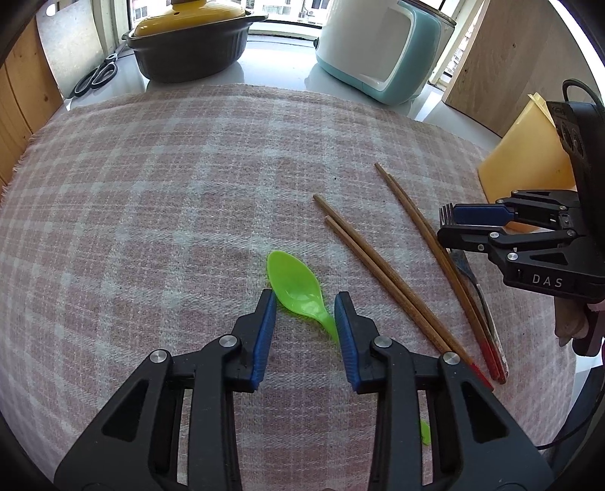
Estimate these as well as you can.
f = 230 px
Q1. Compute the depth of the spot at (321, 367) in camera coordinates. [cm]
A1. 11.5

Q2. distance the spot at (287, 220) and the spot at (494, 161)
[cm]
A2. 25.3

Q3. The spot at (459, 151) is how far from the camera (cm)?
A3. 24.0

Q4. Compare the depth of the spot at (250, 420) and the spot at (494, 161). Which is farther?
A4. spot at (494, 161)

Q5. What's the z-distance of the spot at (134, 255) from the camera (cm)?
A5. 11.9

